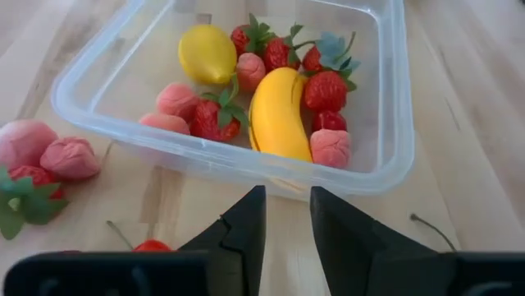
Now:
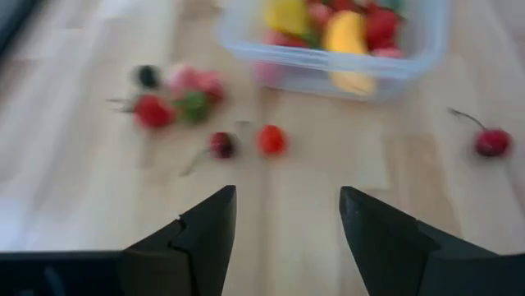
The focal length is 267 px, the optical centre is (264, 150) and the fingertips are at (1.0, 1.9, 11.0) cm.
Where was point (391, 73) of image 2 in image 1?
[339, 185]
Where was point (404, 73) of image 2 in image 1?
[358, 188]
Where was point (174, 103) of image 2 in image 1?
out of view
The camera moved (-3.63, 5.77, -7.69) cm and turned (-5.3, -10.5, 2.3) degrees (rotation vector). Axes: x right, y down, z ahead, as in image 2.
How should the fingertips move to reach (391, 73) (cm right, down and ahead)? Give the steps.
Match in image 1: (339, 185)
Lens distortion: small
Without the rotation = (339, 185) rotated by (5.3, 10.5, -2.3) degrees = (395, 157)
Disparity in y = 157 − 73 = 84 px
Pixels from centre = 157 − 150 = 7 px
Depth = (focal length × move down − pixels from centre × move ahead) ÷ disparity = (267 × 5.77 − 7 × (-7.69)) ÷ 84 = (1540.59 − (-53.83)) ÷ 84 = 1594.42 ÷ 84 = 19.0 cm
Right of the camera = (x − centre x) × depth ÷ focal length = (391 − 264) × 19.0 ÷ 267 = 9.0 cm
Down from the camera = (y − centre y) × depth ÷ focal length = (73 − 150) × 19.0 ÷ 267 = -5.5 cm
From the fingertips = (right, down, depth) − fingertips = (9.0, -5.5, 19.0) − (1.0, 1.9, 11.0) = (8.0, -7.4, 8.0) cm
Would closing now pinch that exact spot? no
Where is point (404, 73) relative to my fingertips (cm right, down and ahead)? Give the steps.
Match in image 1: (358, 188)
Lens distortion: small
Without the rotation = (358, 188) rotated by (5.3, 10.5, -2.3) degrees = (417, 160)
Disparity in y = 160 − 73 = 87 px
Pixels from centre = 160 − 150 = 10 px
Depth = (focal length × move down − pixels from centre × move ahead) ÷ disparity = (267 × 5.77 − 10 × (-7.69)) ÷ 87 = (1540.59 − (-76.9)) ÷ 87 = 1617.49 ÷ 87 = 18.6 cm
Right of the camera = (x − centre x) × depth ÷ focal length = (404 − 264) × 18.6 ÷ 267 = 9.8 cm
Down from the camera = (y − centre y) × depth ÷ focal length = (73 − 150) × 18.6 ÷ 267 = -5.4 cm
From the fingertips = (right, down, depth) − fingertips = (9.8, -5.4, 18.6) − (1.0, 1.9, 11.0) = (8.8, -7.3, 7.6) cm
Would closing now pinch that exact spot? no
